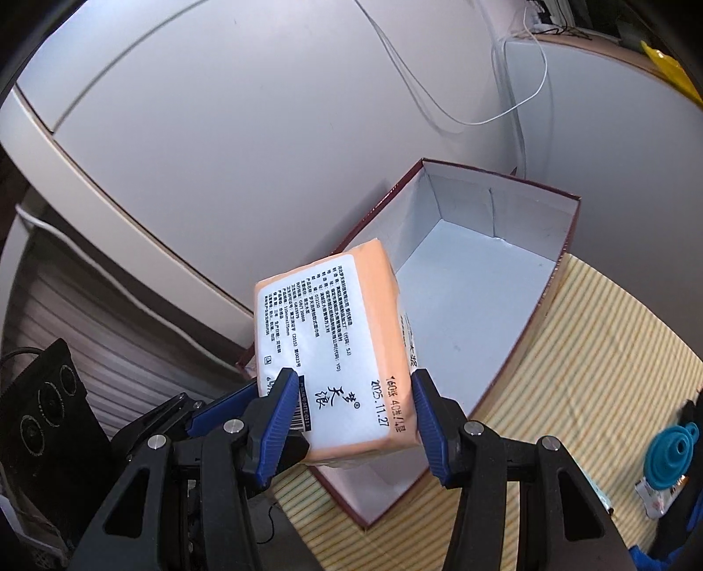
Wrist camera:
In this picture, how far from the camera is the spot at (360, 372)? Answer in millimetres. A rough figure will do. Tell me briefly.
Approximately 111 mm.
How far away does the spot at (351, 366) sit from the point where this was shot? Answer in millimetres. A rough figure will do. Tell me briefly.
About 113 mm from the camera.
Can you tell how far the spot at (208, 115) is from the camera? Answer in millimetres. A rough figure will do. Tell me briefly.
Close to 170 mm.
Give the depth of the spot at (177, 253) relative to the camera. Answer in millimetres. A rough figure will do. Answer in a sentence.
The camera is 219 mm from the spot at (177, 253).
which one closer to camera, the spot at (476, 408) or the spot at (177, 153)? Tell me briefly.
Looks like the spot at (476, 408).
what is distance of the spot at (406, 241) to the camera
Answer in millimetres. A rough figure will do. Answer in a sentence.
The spot at (406, 241) sits about 322 mm away.
